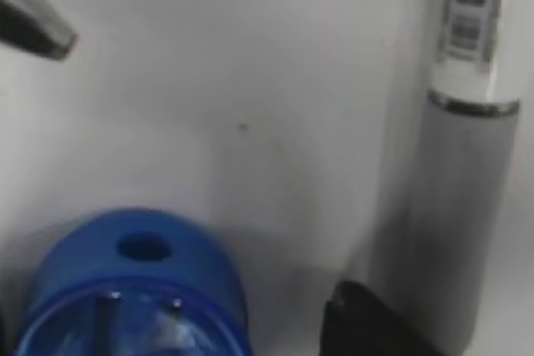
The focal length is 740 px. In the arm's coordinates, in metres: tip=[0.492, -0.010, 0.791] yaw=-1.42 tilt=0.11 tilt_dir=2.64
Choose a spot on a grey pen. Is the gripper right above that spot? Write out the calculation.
Grey pen: at (469, 119)
Where the gripper would land: (158, 306)
Error right in the image ≈ 0.040 m
Error up in the image ≈ 0.037 m
Image right, in the arm's axes = (cos(yaw), sin(yaw)) = (cos(-1.42), sin(-1.42)) = (0.150, -0.989)
Image up, in the arm's axes = (-sin(yaw), cos(yaw)) = (0.989, 0.150)
Move = error right × image right + error up × image up = 0.040 × (0.150, -0.989) + 0.037 × (0.989, 0.150) = (0.043, -0.034) m
Target = tip + move = (0.492, -0.010) + (0.043, -0.034) = (0.535, -0.044) m
Length of the move = √(0.043² + (-0.034)²) = 0.055 m
Lined up (within 0.02 m)? 0.055 ≥ 0.02, so no
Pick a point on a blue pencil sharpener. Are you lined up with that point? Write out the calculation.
Blue pencil sharpener: at (131, 346)
Where the gripper would land: (158, 306)
Error right in the image ≈ -0.003 m
Error up in the image ≈ 0.006 m (as if seen from straight overhead; perspective puts the point's pixel below the landing spot)
Image right, in the arm's axes = (cos(yaw), sin(yaw)) = (cos(-1.42), sin(-1.42)) = (0.150, -0.989)
Image up, in the arm's axes = (-sin(yaw), cos(yaw)) = (0.989, 0.150)
Move = error right × image right + error up × image up = -0.003 × (0.150, -0.989) + 0.006 × (0.989, 0.150) = (0.005, 0.004) m
Target = tip + move = (0.492, -0.010) + (0.005, 0.004) = (0.497, -0.006) m
Length of the move = √(0.005² + 0.004²) = 0.006 m
Lined up (within 0.02 m)? 0.006 < 0.02, so yes
